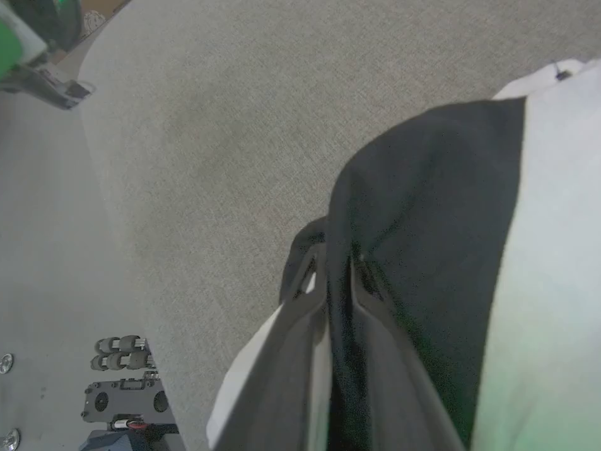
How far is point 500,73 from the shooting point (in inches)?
6.31

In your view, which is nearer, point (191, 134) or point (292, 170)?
point (292, 170)

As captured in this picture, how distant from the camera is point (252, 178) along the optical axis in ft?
0.667

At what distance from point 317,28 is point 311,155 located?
0.124m

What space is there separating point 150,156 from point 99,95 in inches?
5.67

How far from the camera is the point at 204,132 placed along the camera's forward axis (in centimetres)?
24.3

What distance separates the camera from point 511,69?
0.520 feet

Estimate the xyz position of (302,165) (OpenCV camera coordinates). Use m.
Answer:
(0.001, -0.037, 0.191)

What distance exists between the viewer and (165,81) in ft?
0.988

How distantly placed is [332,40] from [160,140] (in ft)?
0.518

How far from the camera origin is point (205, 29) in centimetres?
31.5

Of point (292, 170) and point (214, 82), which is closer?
point (292, 170)

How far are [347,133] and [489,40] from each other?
0.100 metres

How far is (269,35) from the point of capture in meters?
0.267

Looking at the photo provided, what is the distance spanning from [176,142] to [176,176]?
0.034 m

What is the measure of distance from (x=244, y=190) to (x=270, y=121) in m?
0.055

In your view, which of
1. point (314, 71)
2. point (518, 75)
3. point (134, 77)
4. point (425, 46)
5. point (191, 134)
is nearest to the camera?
point (518, 75)

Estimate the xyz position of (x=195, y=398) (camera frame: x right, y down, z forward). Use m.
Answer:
(-0.055, 0.092, 0.168)

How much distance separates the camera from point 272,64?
9.71 inches

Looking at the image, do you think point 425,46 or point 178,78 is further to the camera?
point 178,78

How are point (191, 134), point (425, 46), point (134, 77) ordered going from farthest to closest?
point (134, 77)
point (191, 134)
point (425, 46)

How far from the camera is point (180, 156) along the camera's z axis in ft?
0.796

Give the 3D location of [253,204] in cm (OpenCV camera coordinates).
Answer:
(-2.9, -1.3, 19.4)
